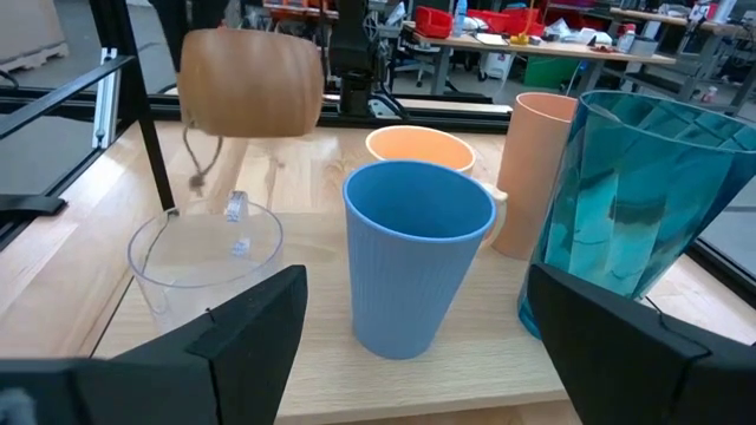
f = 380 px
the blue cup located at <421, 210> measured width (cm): 7.0
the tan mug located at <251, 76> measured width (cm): 6.3
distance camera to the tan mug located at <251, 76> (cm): 22.9
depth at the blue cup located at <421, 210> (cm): 24.9
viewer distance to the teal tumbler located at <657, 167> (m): 0.174
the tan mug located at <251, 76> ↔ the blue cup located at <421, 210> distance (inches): 5.2
